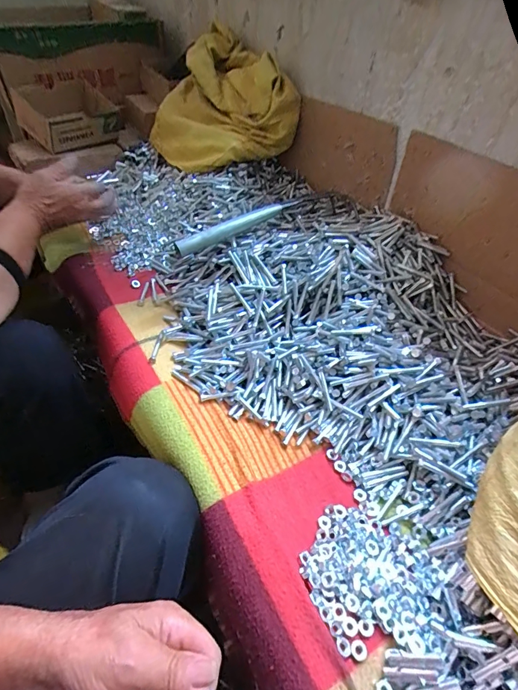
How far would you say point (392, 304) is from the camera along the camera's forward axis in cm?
54.2

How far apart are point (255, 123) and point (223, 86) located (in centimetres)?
10.7

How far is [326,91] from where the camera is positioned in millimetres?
646

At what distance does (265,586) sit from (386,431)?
8.59 inches

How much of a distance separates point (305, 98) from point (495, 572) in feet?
2.424

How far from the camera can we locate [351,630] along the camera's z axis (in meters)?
0.349

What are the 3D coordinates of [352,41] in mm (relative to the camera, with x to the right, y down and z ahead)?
(142, -460, 581)

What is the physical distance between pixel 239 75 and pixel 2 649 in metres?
0.844

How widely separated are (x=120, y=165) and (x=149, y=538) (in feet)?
2.775

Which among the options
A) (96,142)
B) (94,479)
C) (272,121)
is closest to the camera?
(94,479)

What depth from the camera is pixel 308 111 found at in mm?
700

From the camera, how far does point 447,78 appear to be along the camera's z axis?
0.493 m

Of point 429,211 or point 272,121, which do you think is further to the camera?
point 272,121

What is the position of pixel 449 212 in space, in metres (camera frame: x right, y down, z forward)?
(0.277, -0.192, 0.558)

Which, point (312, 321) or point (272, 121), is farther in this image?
point (272, 121)

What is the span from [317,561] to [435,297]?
402 mm

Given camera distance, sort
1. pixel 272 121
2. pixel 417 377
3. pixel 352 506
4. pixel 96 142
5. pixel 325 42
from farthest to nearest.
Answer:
1. pixel 96 142
2. pixel 272 121
3. pixel 325 42
4. pixel 417 377
5. pixel 352 506

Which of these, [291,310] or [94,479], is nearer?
[94,479]

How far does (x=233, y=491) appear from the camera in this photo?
416 mm

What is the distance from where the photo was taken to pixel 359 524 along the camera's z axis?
15.90 inches

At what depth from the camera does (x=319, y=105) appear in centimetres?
67.5

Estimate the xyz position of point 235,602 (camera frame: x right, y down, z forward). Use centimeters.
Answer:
(-2.3, 24.4, 36.3)

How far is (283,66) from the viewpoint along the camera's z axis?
68.6 cm
